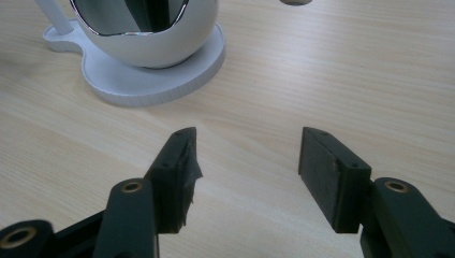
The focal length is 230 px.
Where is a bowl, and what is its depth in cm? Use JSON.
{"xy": [149, 32], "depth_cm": 18.7}
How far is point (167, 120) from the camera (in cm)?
21.7
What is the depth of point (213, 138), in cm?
20.1
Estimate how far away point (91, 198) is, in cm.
17.9
